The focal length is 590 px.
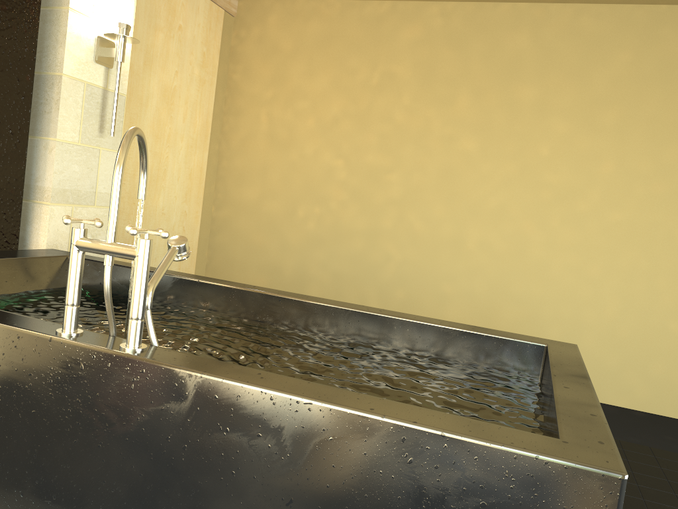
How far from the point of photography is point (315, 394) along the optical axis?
1.06 metres

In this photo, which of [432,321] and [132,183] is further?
[132,183]

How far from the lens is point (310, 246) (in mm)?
4628

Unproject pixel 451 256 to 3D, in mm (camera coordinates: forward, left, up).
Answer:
(4285, -819, -82)

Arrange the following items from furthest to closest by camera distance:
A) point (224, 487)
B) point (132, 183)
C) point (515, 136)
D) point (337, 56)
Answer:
point (337, 56)
point (515, 136)
point (132, 183)
point (224, 487)

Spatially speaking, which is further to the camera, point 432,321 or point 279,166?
point 279,166

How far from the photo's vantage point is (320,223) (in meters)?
4.60

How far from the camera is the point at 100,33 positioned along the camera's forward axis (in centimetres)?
297

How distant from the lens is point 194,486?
111 cm

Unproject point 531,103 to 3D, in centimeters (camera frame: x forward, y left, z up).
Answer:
(409, -134, 99)

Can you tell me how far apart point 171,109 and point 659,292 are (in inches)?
140

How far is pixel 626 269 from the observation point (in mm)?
3922

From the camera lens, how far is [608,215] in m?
3.95

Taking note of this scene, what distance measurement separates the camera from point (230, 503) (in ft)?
3.56

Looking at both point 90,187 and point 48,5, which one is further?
point 90,187

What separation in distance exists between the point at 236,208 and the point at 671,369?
3372 mm

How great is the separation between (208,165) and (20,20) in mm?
2242

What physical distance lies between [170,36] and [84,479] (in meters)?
3.48

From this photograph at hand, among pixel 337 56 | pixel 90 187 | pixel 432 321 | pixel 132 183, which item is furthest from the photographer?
pixel 337 56

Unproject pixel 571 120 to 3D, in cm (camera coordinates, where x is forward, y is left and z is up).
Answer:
(401, -159, 85)

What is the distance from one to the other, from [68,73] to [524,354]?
7.93ft

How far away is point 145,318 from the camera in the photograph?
1.23 metres

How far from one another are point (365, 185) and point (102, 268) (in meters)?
2.48
